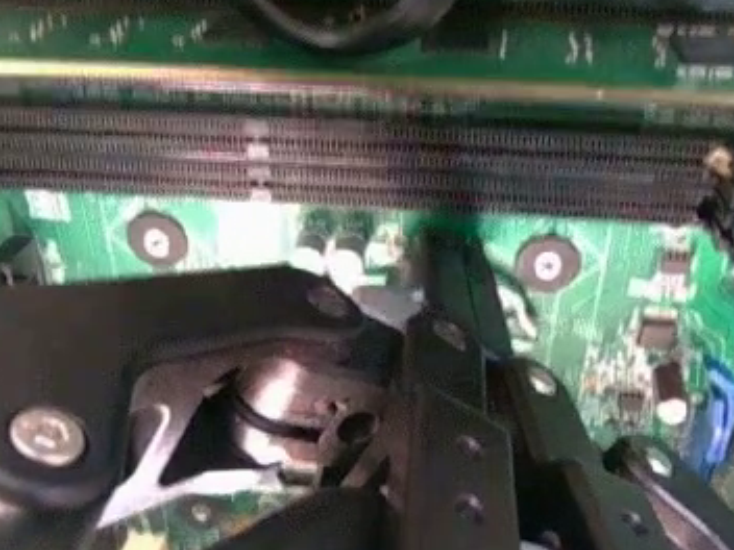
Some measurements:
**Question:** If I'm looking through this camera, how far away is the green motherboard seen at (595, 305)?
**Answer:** 0.158 m

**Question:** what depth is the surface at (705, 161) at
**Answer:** 0.135 m

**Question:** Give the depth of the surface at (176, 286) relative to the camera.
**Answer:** 0.099 m

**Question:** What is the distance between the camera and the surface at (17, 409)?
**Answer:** 0.071 m

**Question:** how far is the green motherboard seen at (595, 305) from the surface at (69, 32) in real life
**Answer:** 0.103 m

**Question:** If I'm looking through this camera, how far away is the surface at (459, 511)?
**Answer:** 0.081 m

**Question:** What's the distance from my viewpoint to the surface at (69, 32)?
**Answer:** 0.118 m

